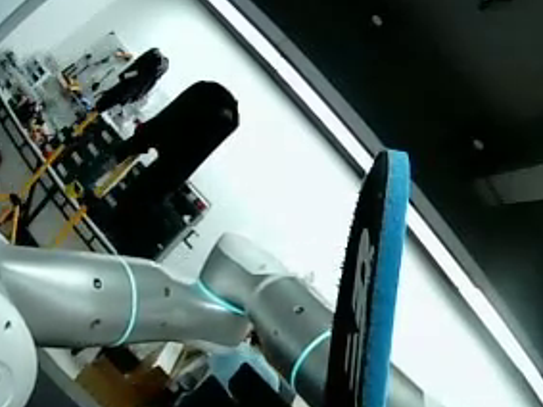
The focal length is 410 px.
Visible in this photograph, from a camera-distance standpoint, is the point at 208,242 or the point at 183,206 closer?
the point at 183,206

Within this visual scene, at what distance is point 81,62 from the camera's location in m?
3.20

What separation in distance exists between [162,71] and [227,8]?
89.8 centimetres

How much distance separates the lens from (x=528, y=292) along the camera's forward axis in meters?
2.98

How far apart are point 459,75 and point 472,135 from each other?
55.2 centimetres

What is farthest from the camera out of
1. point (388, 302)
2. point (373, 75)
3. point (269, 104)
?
point (269, 104)

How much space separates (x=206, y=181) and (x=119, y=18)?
184.6 cm

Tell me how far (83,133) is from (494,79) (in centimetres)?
285.2

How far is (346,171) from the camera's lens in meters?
3.37

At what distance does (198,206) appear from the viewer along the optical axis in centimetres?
291.3

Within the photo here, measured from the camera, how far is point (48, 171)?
2557 millimetres

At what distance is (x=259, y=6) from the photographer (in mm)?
3056

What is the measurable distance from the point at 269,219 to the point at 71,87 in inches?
82.87

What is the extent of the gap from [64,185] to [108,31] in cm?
158.3

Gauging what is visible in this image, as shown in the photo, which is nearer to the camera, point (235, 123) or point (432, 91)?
point (235, 123)

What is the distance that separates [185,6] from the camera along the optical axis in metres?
3.44

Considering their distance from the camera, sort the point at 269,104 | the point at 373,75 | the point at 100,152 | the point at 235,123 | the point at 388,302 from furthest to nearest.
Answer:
the point at 269,104, the point at 373,75, the point at 100,152, the point at 235,123, the point at 388,302

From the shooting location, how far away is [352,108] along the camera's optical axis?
301.5 centimetres

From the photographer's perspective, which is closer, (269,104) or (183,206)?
(183,206)

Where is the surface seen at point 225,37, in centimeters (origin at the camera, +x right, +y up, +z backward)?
(-47.6, 148.9, -343.5)

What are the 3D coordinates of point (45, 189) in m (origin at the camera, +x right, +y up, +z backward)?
(-1.905, 0.211, -3.018)

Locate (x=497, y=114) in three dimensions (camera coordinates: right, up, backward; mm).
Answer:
(1584, 720, -2585)

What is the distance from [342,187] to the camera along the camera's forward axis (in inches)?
131.18
